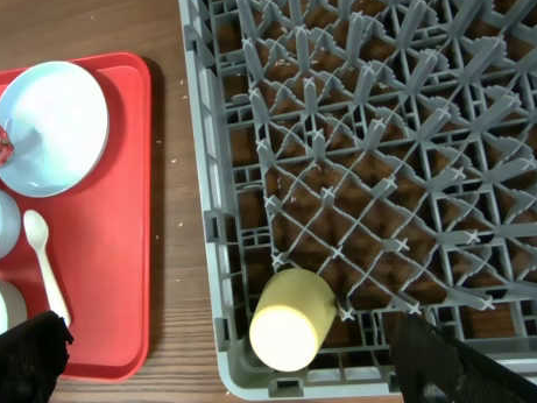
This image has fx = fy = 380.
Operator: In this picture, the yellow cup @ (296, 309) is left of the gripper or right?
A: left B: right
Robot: B
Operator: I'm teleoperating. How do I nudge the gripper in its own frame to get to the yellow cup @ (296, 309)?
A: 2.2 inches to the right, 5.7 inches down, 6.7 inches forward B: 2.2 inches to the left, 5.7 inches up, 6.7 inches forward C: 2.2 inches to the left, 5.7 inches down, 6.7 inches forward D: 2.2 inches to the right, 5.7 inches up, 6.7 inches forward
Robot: A
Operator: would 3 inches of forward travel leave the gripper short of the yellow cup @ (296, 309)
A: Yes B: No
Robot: A
